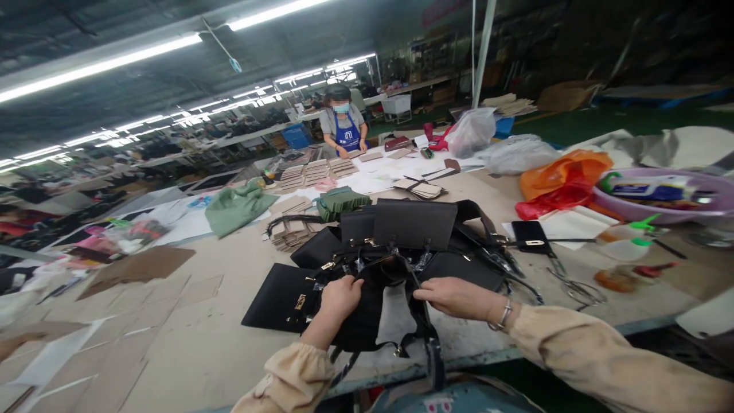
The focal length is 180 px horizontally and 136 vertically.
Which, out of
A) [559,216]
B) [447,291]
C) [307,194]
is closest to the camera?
[447,291]

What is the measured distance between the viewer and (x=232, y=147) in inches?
216.78

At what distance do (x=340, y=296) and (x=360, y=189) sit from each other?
88.7 centimetres

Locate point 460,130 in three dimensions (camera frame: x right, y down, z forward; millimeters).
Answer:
(598, -652, 1068)

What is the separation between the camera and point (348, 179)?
1.298m

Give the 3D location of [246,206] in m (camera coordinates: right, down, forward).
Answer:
(-0.770, -0.044, 1.182)

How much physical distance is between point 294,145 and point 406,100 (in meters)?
2.656

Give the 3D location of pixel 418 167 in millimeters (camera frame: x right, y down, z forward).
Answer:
(378, -393, 1185)

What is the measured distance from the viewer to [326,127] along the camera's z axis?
1.510m

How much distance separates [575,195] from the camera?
2.111 feet

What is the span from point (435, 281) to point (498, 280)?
32.5 cm

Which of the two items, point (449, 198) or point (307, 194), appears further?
point (307, 194)

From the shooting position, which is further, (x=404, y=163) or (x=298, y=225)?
(x=404, y=163)

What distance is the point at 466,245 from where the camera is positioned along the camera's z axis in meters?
0.545

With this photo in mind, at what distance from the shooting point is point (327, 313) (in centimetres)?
30.8

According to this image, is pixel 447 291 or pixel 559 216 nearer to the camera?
pixel 447 291

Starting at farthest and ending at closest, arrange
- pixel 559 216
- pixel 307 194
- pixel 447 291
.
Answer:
pixel 307 194
pixel 559 216
pixel 447 291

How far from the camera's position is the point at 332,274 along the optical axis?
2.136ft

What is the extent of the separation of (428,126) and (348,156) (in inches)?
27.95

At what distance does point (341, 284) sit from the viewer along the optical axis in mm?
354

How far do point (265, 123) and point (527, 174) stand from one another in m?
5.120

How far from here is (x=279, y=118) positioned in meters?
4.250

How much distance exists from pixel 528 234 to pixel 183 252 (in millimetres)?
1702
